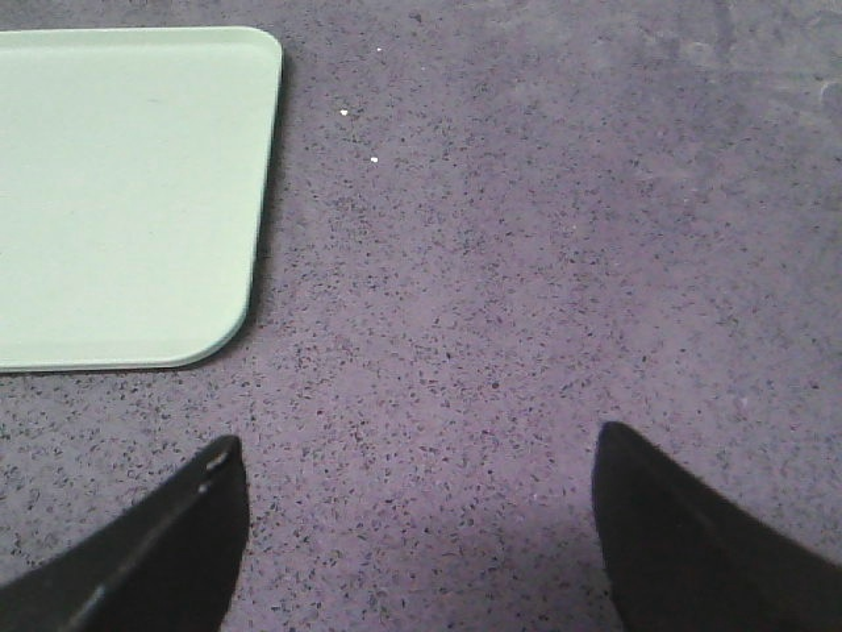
My fingers vs the speckled off-white plate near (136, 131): how far apart, left to right? Reply in plain English. 18.0 centimetres left.
From the fingertips, how far forward (along the gripper axis) is the speckled off-white plate? Reply in plain English. That'd be 31.8 centimetres.
